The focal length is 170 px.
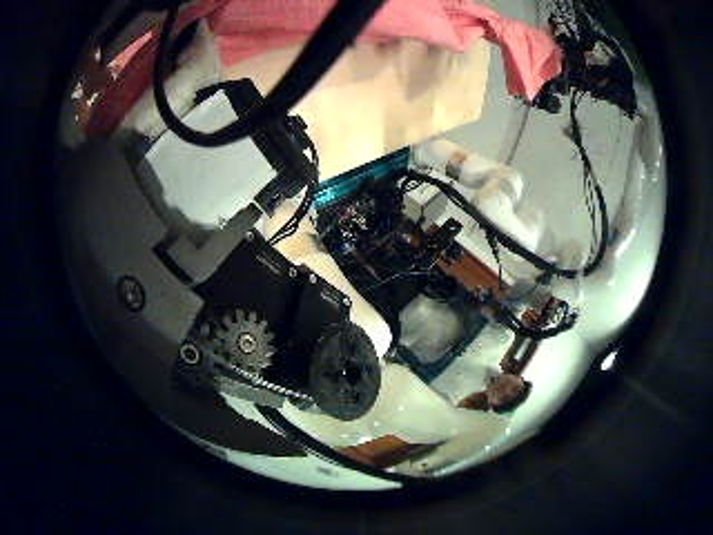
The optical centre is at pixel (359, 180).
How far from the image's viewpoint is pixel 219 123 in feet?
0.560

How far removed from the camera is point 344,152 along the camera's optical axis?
0.317 meters

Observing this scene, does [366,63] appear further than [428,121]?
No

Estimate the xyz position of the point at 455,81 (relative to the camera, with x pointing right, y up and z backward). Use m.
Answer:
(0.279, 0.286, -0.399)

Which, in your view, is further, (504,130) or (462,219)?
(462,219)

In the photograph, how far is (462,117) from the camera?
1.700 ft

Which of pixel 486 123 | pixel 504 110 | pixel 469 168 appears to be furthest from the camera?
pixel 486 123

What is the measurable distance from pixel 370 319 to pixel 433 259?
0.166 m

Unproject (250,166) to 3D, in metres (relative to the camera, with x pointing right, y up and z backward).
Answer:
(-0.162, 0.022, -0.225)

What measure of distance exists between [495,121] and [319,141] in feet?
3.890

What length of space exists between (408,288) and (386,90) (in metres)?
0.760

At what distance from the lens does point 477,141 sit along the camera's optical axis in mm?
1057

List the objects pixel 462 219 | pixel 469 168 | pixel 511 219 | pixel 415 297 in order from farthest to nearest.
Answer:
pixel 462 219
pixel 415 297
pixel 469 168
pixel 511 219

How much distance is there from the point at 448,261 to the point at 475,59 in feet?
2.005

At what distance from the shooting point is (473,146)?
1.103 m

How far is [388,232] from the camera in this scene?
0.738 meters

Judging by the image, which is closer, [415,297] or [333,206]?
[333,206]

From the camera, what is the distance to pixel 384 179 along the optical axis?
0.507 meters

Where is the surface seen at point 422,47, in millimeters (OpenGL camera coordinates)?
(134, 281, -284)

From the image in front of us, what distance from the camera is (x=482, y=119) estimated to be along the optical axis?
0.957m

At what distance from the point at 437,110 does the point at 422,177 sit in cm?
20.8

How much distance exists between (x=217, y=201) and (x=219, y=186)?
0.029m

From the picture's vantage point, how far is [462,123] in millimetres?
540
